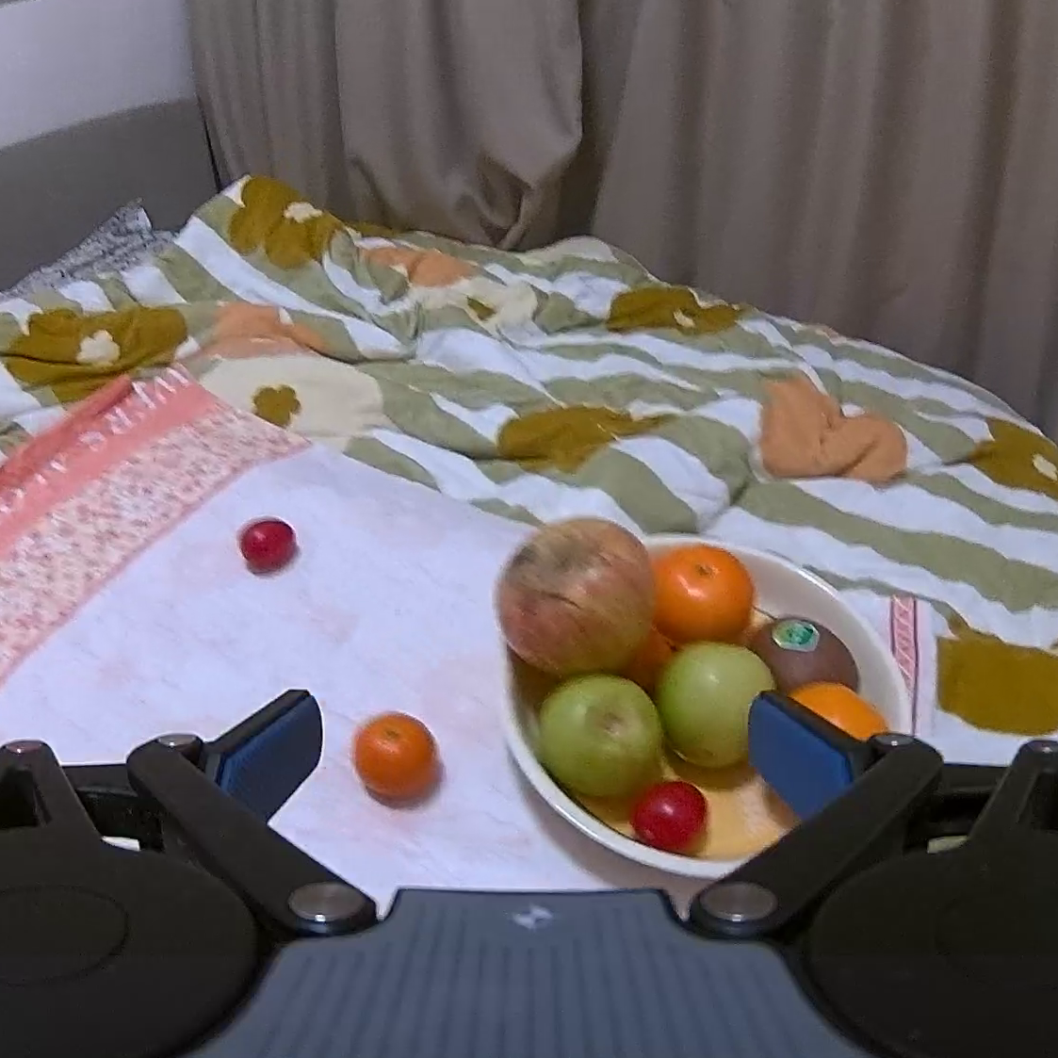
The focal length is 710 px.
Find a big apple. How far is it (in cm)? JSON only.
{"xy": [577, 596], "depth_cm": 28.2}
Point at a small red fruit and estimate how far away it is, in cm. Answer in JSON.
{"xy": [670, 814], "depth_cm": 26.2}
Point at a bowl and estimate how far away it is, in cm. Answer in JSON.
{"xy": [570, 805], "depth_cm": 26.0}
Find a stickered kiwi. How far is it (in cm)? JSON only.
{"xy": [805, 653], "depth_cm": 30.8}
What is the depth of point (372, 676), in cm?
34.9
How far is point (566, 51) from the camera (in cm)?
108.3
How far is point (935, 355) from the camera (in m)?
1.241
